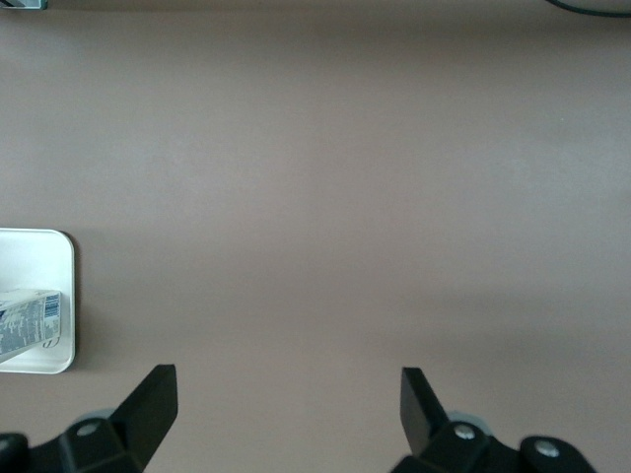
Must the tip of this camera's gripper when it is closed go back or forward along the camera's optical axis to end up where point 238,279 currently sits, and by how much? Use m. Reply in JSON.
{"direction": "forward", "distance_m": 0.397}

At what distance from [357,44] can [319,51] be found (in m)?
0.054

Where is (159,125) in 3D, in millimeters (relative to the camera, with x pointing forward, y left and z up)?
(555, 232, 165)

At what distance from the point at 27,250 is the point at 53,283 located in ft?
0.209

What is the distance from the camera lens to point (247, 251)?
0.558 metres

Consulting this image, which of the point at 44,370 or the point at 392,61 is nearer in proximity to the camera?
the point at 392,61

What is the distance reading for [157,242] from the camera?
565 millimetres

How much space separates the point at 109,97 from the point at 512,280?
64.3 cm

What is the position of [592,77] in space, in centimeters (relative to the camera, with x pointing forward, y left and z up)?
(52.4, -38.0, 22.3)

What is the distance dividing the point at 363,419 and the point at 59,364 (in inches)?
18.30

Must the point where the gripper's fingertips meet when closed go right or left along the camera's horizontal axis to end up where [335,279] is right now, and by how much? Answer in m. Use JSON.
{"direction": "right", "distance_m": 0.036}

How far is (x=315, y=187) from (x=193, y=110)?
0.209m

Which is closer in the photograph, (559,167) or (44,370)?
(559,167)

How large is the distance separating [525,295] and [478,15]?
1.311ft

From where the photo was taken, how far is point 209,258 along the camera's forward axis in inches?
22.12

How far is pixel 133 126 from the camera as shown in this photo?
1.829 ft

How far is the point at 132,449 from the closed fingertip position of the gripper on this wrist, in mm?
67

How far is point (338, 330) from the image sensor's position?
557 mm

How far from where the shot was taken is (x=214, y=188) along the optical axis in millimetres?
556

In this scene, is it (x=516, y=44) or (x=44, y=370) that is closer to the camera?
(x=516, y=44)

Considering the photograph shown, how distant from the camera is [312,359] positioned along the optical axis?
1.842ft

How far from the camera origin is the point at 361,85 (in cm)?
53.9

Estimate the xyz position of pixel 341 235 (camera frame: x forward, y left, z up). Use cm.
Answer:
(55.1, -3.4, 0.4)

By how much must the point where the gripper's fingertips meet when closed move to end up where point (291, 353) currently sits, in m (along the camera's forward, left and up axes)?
(0.399, 0.029, -0.110)

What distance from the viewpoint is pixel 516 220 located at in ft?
1.764
